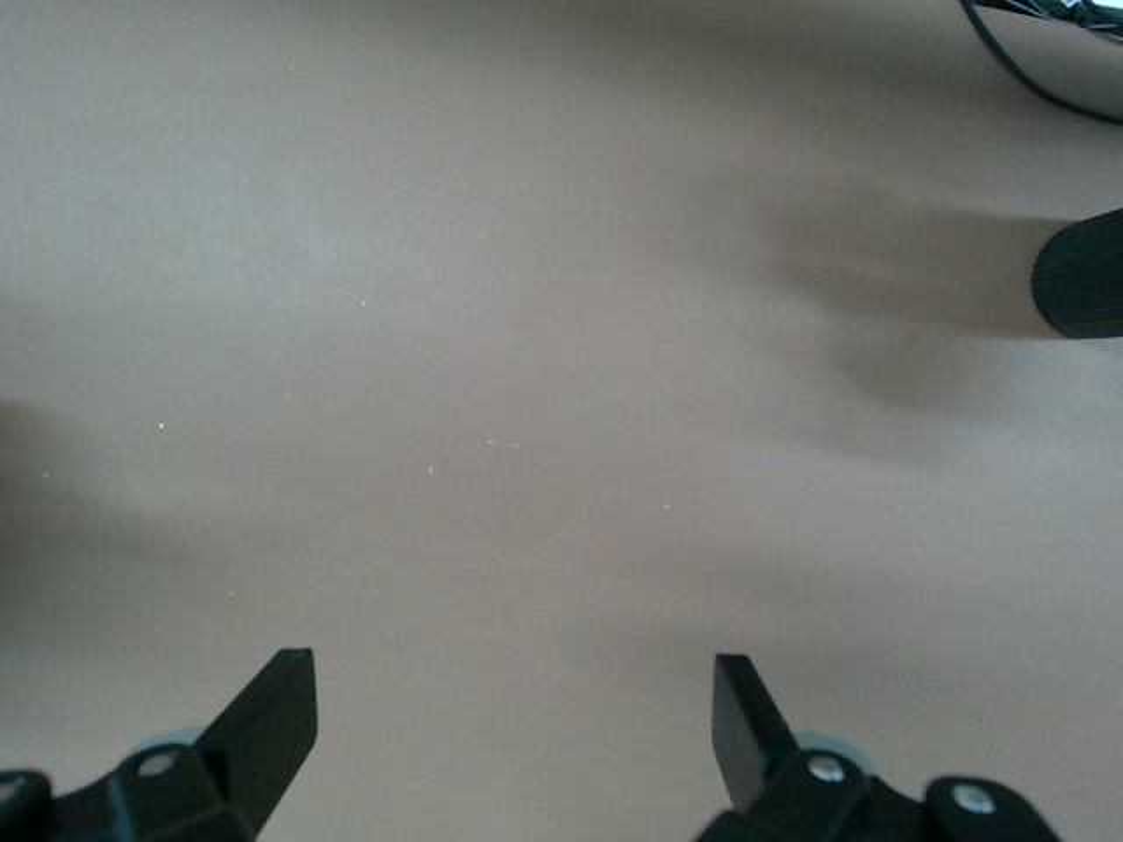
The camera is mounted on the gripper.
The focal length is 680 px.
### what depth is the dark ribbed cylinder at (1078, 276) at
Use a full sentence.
Seen from the camera, the dark ribbed cylinder at (1078, 276) lies at a depth of 19 inches.

